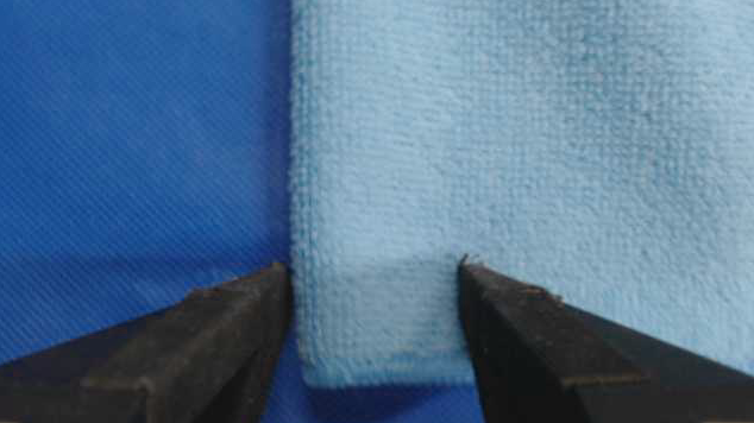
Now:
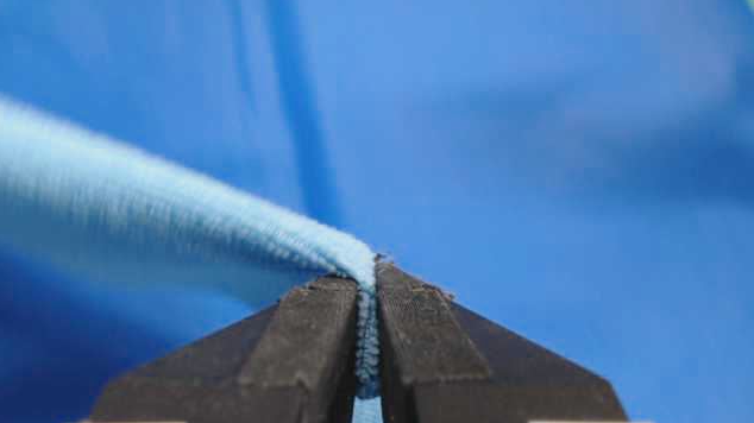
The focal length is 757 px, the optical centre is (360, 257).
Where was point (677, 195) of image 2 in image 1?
out of view
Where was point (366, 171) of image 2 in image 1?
out of view
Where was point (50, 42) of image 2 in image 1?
out of view
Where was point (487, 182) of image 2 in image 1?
out of view
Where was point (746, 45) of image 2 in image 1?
out of view
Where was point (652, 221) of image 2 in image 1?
out of view
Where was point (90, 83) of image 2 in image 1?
out of view
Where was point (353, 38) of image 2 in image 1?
out of view
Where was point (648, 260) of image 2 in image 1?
out of view
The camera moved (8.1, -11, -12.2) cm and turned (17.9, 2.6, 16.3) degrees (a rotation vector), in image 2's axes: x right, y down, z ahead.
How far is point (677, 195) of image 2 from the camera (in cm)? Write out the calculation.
In image 1: out of view, so can't triangulate
Estimated depth ≈ 36.6 cm
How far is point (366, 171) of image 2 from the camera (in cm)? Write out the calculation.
In image 1: out of view, so can't triangulate
Estimated depth ≈ 36.0 cm
